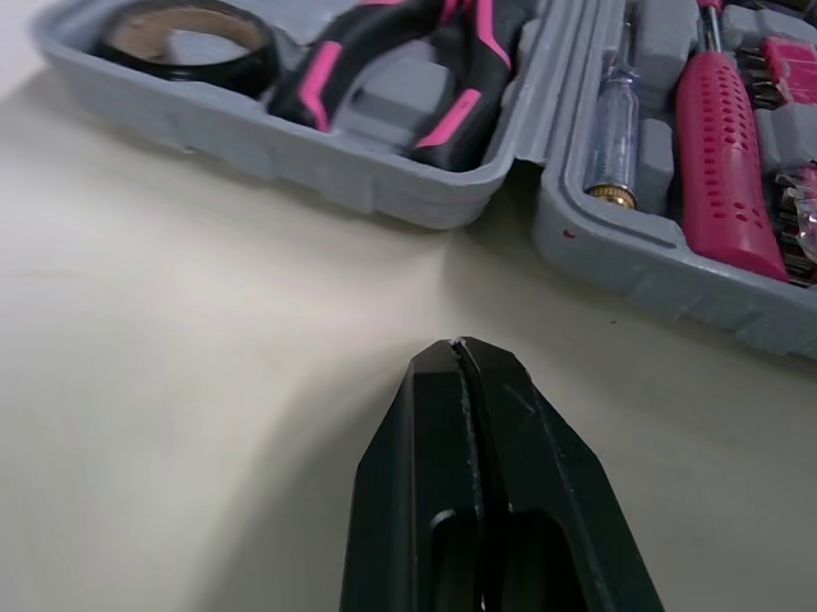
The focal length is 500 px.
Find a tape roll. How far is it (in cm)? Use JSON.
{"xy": [134, 41], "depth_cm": 12.7}
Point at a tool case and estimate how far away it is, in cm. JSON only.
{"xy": [628, 251], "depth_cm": 10.1}
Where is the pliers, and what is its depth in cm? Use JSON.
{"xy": [375, 26], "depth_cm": 13.3}
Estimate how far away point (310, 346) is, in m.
0.107
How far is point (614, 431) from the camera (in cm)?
10.4
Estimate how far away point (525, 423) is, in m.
0.066
